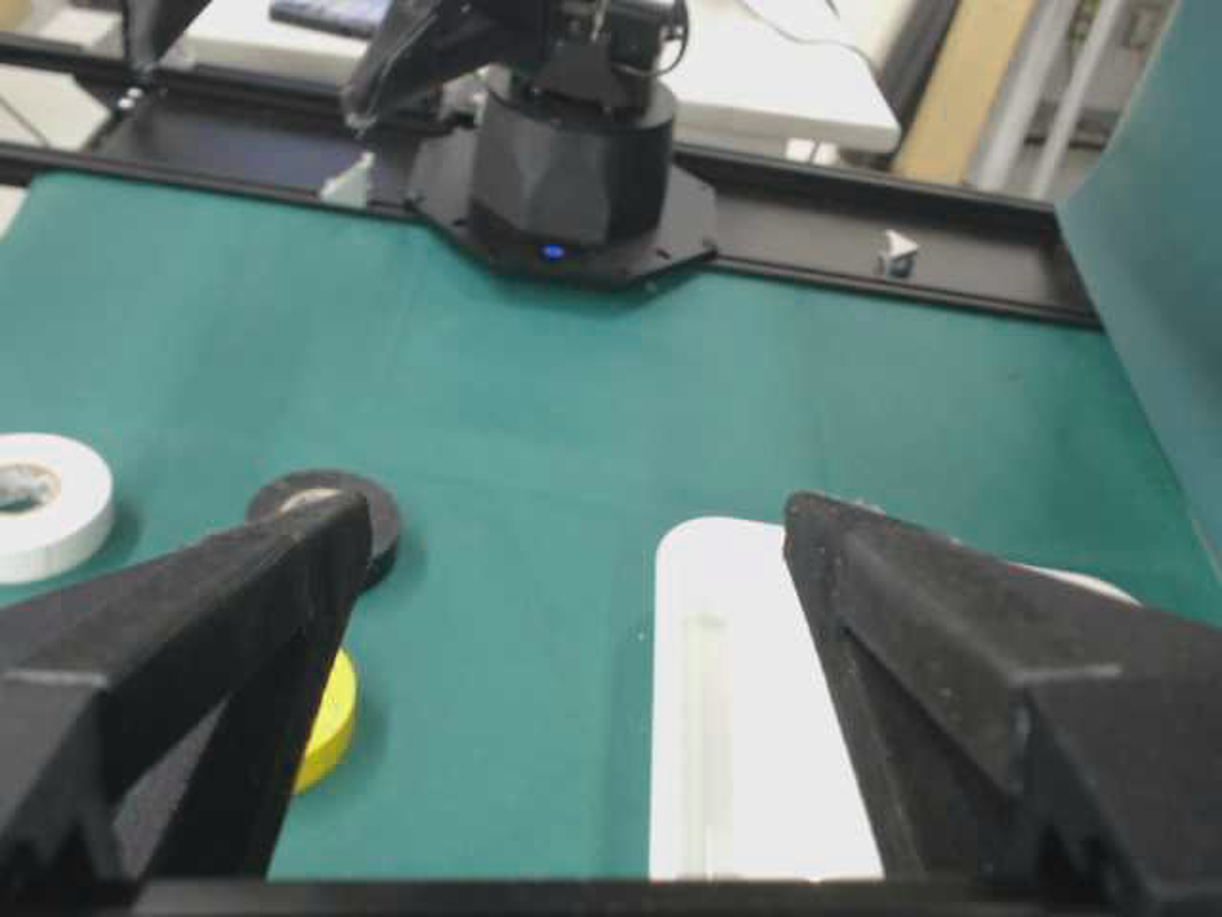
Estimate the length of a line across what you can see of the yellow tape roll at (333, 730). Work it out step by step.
True size ≈ 4.3 cm
Edges: (316, 782), (353, 668)
Size in the image = √((353 - 316)² + (782 - 668)²) = 120 px
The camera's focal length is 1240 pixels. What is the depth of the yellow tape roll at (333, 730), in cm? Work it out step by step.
Distance = focal length · true size / size in the image = 1240 · 4.3 / 120 = 44.4 cm
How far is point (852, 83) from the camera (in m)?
1.444
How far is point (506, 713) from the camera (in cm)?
48.5
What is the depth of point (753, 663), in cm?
52.9
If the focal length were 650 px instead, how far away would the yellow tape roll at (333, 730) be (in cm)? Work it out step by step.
Distance = focal length · true size / size in the image = 650 · 4.3 / 120 = 23.3 cm
